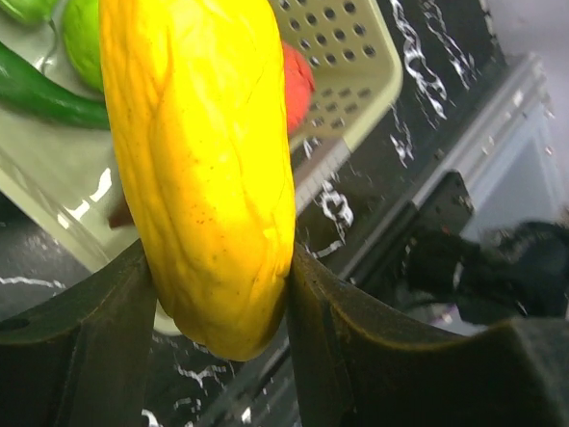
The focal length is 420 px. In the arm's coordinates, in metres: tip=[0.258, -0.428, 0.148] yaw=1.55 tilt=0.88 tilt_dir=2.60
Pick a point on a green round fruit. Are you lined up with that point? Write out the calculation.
Green round fruit: pixel (82, 43)
Where the gripper would land if it went straight down: (120, 204)
Offset right in the picture ≈ -0.026 m
Offset up in the picture ≈ 0.083 m
Picture right, in the arm's axes = (cos(yaw), sin(yaw)) = (cos(1.55), sin(1.55)) = (0.021, 1.000)
Picture up, in the arm's axes = (-sin(yaw), cos(yaw)) = (-1.000, 0.021)
Move = offset right · picture right + offset up · picture up = -0.026 · (0.021, 1.000) + 0.083 · (-1.000, 0.021) = (-0.084, -0.024) m
Target = tip + move = (0.258, -0.428) + (-0.084, -0.024) = (0.174, -0.452) m
Length of the move = √((-0.084)² + (-0.024)²) = 0.087 m
Lined up (within 0.02 m)? 0.087 ≥ 0.02, so no
